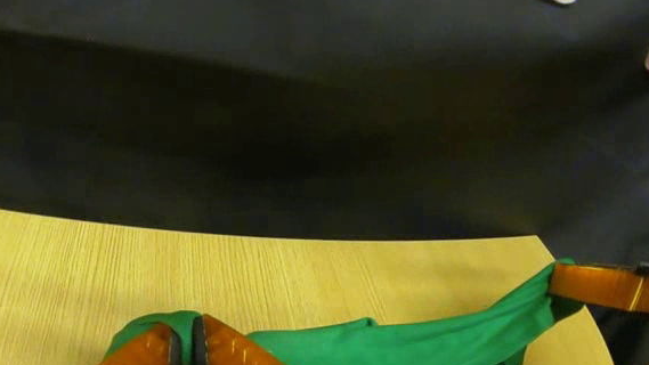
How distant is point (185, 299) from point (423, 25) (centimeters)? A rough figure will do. I'd say 37 cm.
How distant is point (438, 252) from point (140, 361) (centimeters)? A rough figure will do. I'd say 39 cm.
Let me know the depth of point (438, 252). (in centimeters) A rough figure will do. Around 43 cm.
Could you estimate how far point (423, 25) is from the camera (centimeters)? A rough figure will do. That's 35 cm.
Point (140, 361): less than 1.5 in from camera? no
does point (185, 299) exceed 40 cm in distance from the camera no
